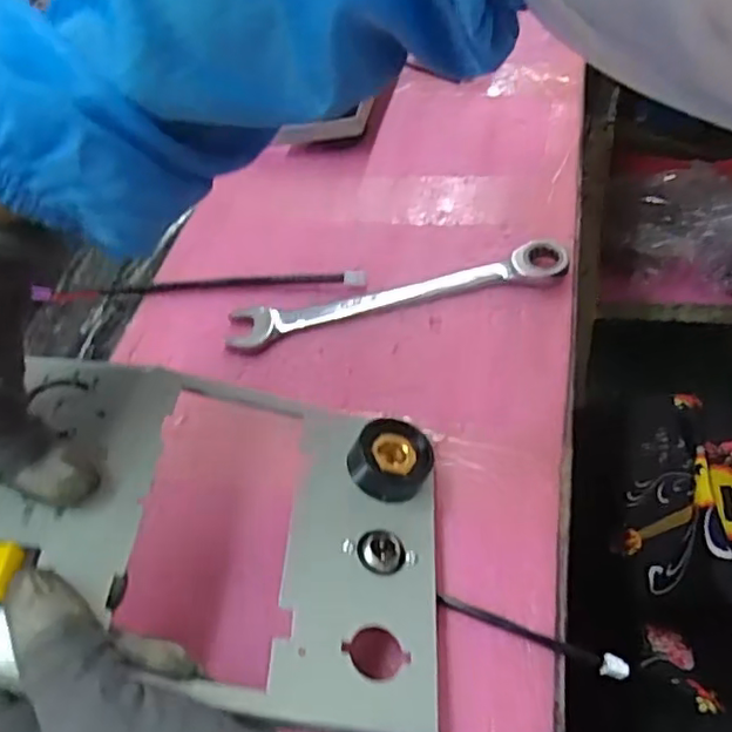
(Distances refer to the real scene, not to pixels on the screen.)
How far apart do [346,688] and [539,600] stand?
10.4 cm

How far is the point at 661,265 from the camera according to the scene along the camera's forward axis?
36.93 inches

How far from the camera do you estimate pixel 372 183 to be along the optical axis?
1.761 ft

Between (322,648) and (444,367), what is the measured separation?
187 mm

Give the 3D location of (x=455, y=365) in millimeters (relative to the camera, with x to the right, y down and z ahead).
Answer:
(53, -1, 420)

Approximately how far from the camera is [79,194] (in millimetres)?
229

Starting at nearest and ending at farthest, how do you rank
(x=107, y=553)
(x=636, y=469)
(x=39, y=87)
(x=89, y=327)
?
(x=39, y=87) → (x=107, y=553) → (x=89, y=327) → (x=636, y=469)

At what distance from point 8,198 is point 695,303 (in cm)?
91.7

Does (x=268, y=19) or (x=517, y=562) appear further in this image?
(x=517, y=562)

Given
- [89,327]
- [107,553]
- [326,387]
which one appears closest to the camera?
[107,553]

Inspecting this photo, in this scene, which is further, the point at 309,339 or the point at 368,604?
the point at 309,339

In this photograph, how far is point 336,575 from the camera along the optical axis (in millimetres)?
304

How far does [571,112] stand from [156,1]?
0.422 m

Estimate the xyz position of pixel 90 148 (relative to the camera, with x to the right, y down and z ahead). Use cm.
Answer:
(-8.4, -6.6, 22.0)

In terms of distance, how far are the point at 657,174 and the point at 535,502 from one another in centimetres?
74.2

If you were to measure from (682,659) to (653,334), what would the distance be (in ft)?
2.615

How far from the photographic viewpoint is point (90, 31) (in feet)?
0.749

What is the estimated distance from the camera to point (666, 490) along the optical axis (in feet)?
1.753

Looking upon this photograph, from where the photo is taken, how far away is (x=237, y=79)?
0.812 feet

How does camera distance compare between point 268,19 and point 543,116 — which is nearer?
point 268,19

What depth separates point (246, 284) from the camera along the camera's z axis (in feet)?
1.576

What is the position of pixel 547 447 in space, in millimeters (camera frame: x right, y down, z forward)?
(96, 43, 375)

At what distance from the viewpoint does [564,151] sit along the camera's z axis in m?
0.543
